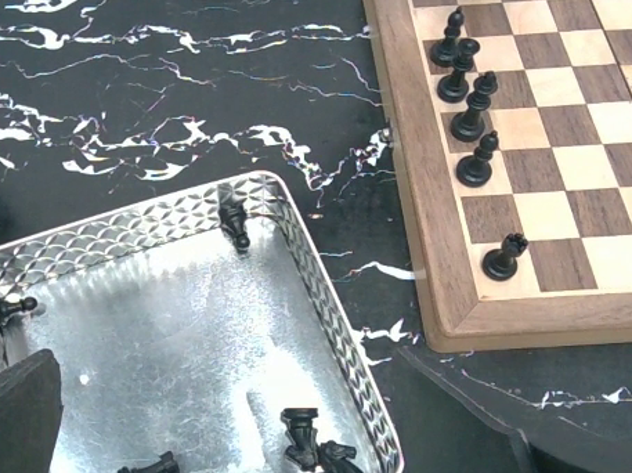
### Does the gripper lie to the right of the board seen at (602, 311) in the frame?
no

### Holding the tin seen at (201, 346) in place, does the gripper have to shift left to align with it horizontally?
yes

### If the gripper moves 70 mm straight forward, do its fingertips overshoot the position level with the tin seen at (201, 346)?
no

